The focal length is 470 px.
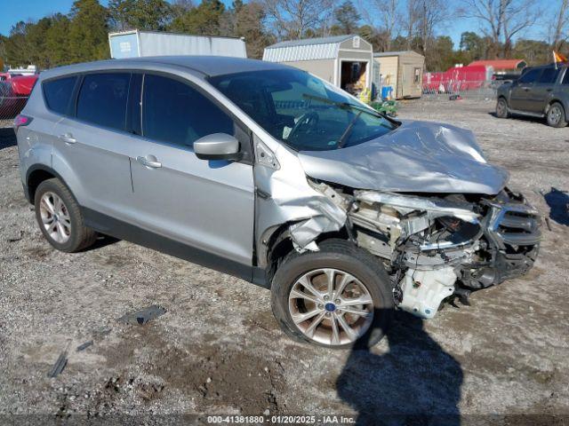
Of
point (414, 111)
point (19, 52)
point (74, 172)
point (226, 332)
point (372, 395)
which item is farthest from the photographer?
point (19, 52)

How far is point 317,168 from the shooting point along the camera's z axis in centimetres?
311

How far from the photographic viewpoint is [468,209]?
2977 mm

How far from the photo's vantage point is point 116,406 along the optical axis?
2.79 metres

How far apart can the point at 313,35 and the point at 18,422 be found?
2132 inches

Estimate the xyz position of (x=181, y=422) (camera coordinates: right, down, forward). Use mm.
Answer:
(-577, 1182, 2666)

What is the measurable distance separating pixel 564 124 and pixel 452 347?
13.1 m

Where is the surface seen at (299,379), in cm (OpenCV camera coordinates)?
(9, 105, 300)

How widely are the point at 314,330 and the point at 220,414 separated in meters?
0.87

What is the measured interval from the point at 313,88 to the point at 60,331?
287 cm

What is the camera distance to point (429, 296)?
3.05 m

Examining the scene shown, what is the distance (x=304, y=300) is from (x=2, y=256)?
342 cm

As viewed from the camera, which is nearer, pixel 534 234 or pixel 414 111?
pixel 534 234

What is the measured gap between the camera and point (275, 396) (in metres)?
2.86

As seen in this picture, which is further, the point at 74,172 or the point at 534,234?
the point at 74,172

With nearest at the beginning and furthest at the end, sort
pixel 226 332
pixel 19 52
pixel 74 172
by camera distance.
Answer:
pixel 226 332
pixel 74 172
pixel 19 52

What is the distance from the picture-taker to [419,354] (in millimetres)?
3225

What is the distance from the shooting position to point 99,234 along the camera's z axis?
16.2 feet

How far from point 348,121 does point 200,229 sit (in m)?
1.50

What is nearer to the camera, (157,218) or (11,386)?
(11,386)

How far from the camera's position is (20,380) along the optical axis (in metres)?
3.00

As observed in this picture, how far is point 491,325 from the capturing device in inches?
139

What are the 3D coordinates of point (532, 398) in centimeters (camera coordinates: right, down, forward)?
(147, 110, 280)
